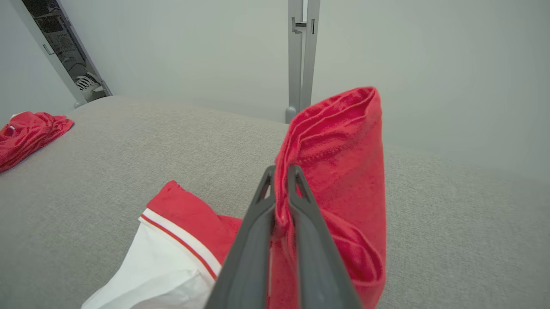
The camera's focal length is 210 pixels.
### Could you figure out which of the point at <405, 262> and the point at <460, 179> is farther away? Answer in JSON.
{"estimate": "point at <460, 179>"}

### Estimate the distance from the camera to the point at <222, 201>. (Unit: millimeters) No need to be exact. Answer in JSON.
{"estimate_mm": 289}

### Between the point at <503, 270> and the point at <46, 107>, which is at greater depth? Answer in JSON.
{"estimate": "point at <46, 107>"}

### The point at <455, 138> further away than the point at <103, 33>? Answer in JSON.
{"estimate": false}

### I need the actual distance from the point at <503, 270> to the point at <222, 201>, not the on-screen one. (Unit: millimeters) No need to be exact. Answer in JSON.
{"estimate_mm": 338}

